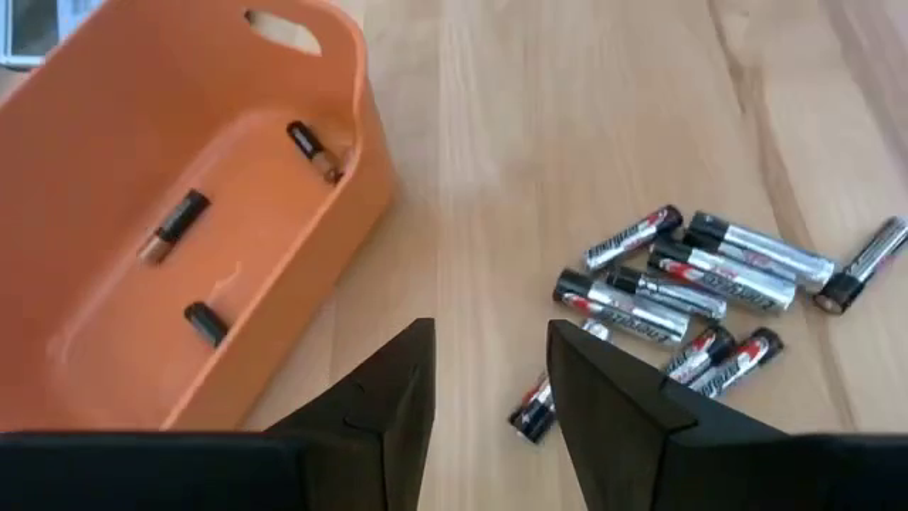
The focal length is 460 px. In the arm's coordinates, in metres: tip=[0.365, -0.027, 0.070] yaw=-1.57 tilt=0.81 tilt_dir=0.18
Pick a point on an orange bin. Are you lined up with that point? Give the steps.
Orange bin: pixel (152, 112)
Where the gripper would land if lowered vertically: (523, 393)
Offset right in the image ≈ -0.177 m
Offset up in the image ≈ 0.140 m
Image right, in the arm's axes = (cos(yaw), sin(yaw)) = (cos(-1.57), sin(-1.57)) = (0.001, -1.000)
Image up, in the arm's axes = (-sin(yaw), cos(yaw)) = (1.000, 0.001)
Move = offset right × image right + offset up × image up = -0.177 × (0.001, -1.000) + 0.140 × (1.000, 0.001) = (0.140, 0.177) m
New position = tip + move = (0.365, -0.027) + (0.140, 0.177) = (0.505, 0.150) m
Distance to move = √(0.140² + 0.177²) = 0.226 m
Lined up (within 0.02 m)? 0.226 ≥ 0.02, so no
